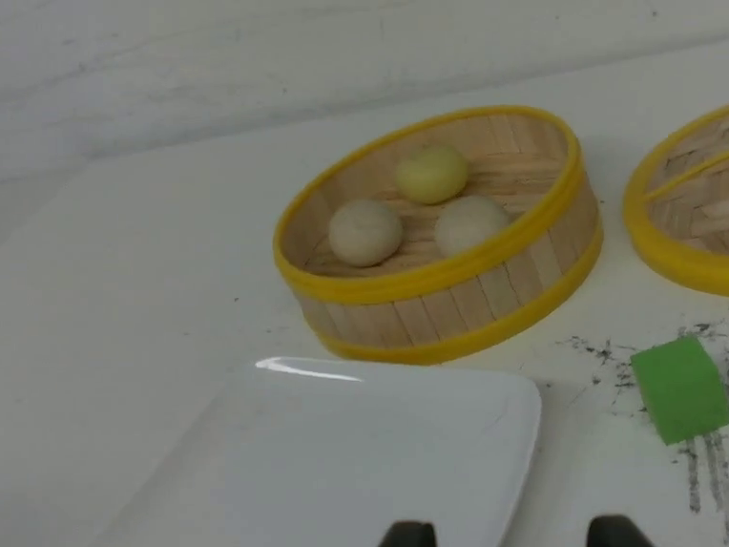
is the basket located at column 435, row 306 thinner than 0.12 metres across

No

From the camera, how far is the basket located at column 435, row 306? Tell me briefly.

The camera sees the basket located at column 435, row 306 at a depth of 0.469 metres.

